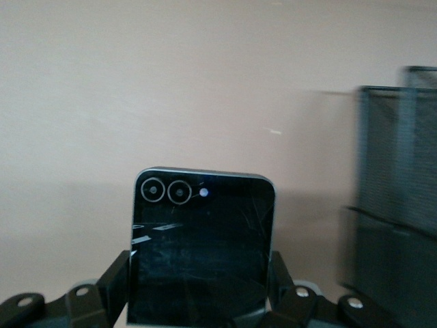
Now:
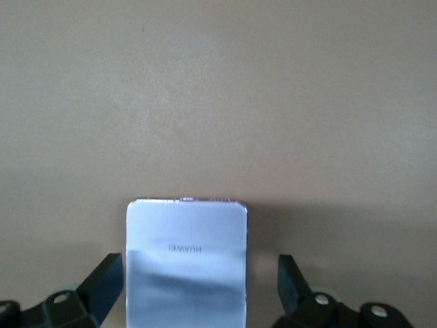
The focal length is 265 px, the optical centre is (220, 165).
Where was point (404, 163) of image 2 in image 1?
hidden
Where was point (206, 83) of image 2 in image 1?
[85, 150]
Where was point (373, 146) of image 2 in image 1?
hidden
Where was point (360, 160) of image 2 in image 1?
hidden
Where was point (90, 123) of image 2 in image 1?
[7, 182]
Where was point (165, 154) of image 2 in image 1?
[62, 198]
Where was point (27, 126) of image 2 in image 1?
out of view
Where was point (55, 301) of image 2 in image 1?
on the gripper
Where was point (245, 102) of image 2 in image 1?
[112, 160]
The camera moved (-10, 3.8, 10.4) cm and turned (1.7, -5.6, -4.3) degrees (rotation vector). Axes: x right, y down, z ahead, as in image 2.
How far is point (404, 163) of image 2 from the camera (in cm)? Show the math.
In image 1: hidden, so can't triangulate
Estimated depth ≈ 17.6 cm
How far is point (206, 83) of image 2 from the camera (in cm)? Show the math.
In image 1: (85, 150)
Lens distortion: small
Corrected for the turn = (85, 150) rotated by (-1.7, 5.6, 4.3) degrees = (117, 150)
Parallax in x = 117 - 206 = -89 px
Pixels from centre = 117 - 220 = -103 px
Depth = (focal length * move right - pixels from centre * move ahead) / parallax = (265 * (-10) - (-103) * 10.4) / (-89) = (-2650 - (-1071.2)) / (-89) = -1578.8 / (-89) = 17.7 cm
